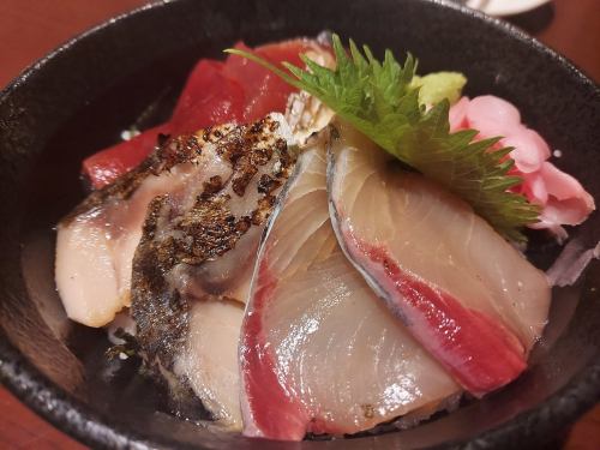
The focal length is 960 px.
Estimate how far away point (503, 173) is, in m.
0.222
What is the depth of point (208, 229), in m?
0.218
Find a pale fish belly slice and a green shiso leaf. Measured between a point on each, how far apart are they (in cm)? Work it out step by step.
Pale fish belly slice: at (208, 268), depth ≈ 21.6 cm
Green shiso leaf: at (415, 126), depth ≈ 21.0 cm
Gap in the image plane ≈ 5.5 cm
Depth gap = 21.6 - 21.0 = 0.6 cm
Straight-line distance = √(gap in the image plane² + depth gap²) = √(5.5² + 0.6²) = 5.5 cm
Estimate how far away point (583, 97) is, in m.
0.252
